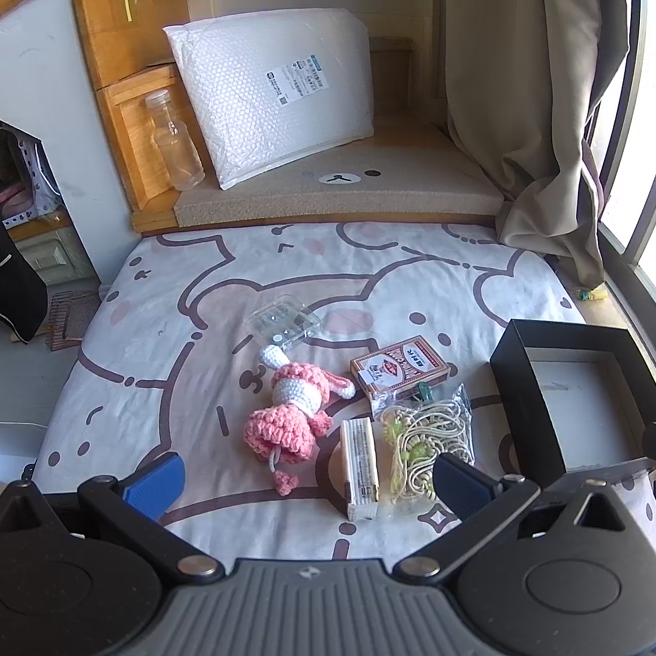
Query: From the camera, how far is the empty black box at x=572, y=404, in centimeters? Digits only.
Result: 36.2
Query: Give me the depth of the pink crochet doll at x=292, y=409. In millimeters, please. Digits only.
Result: 325
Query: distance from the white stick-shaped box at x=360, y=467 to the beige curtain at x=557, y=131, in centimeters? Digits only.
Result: 56.0
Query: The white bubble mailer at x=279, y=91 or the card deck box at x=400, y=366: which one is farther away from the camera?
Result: white bubble mailer
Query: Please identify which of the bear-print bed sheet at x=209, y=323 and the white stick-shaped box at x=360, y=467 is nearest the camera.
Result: white stick-shaped box
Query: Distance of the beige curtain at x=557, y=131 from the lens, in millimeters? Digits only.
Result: 392
